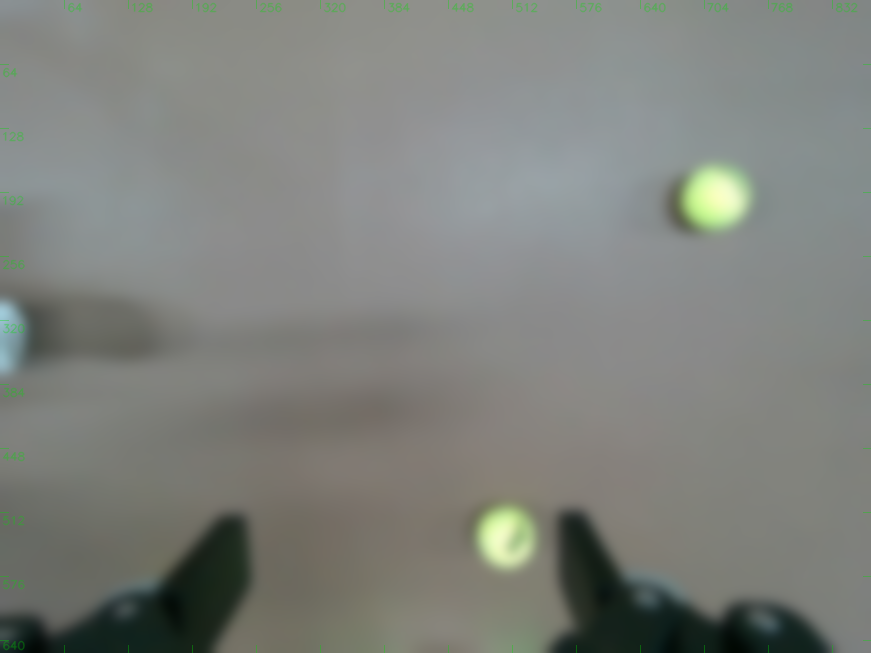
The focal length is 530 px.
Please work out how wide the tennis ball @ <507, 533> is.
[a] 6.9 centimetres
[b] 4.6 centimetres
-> [a]
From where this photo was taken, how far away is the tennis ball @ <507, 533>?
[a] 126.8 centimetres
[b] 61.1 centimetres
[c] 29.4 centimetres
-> [b]
